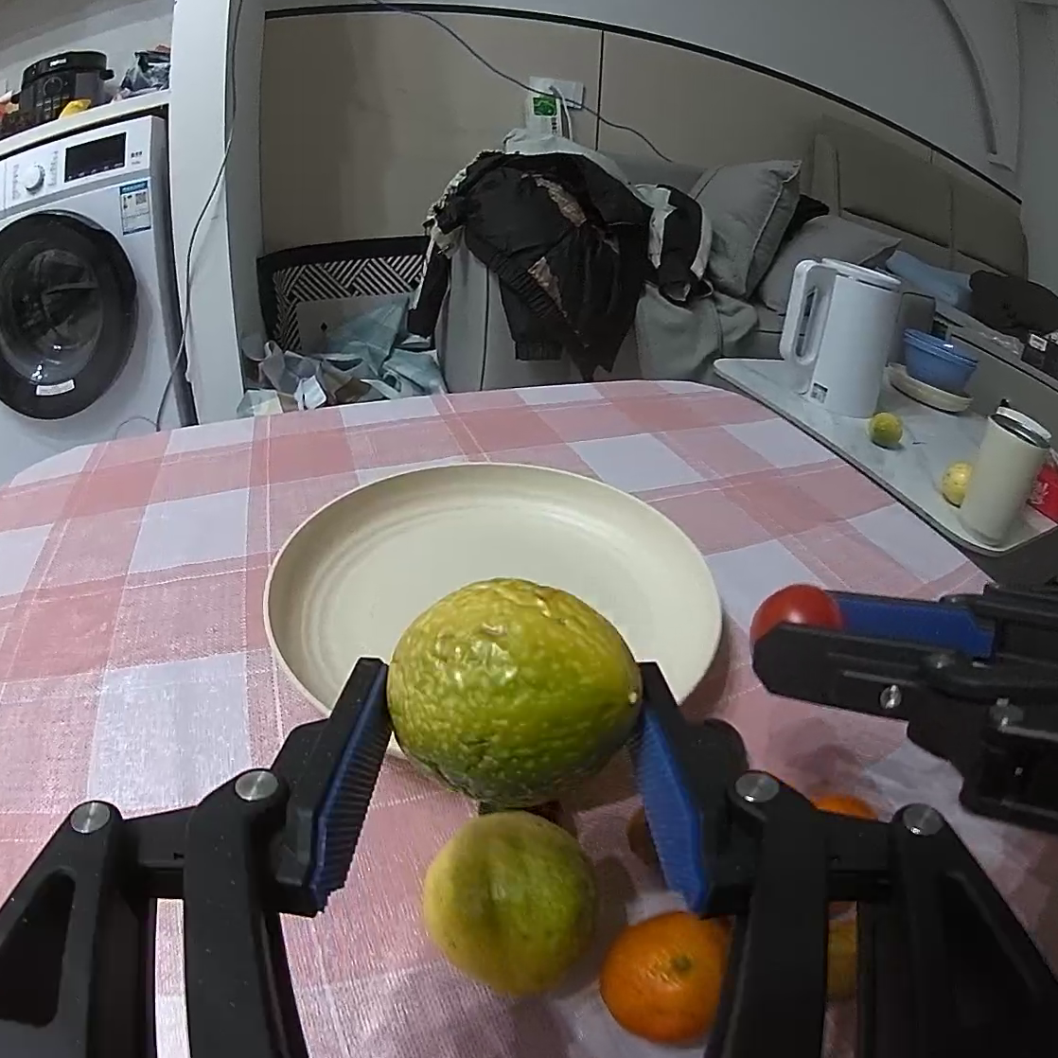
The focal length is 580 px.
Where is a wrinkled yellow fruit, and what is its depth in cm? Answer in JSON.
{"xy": [956, 482], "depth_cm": 52.0}
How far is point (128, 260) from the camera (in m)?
0.910
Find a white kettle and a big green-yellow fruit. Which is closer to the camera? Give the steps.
White kettle: pixel (845, 310), depth ≈ 68.0 cm
Big green-yellow fruit: pixel (514, 691), depth ≈ 9.9 cm
Comparison: 9.9 < 68.0
Answer: big green-yellow fruit
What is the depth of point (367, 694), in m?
0.105
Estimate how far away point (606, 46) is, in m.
1.330
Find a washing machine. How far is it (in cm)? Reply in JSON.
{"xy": [57, 234], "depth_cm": 80.7}
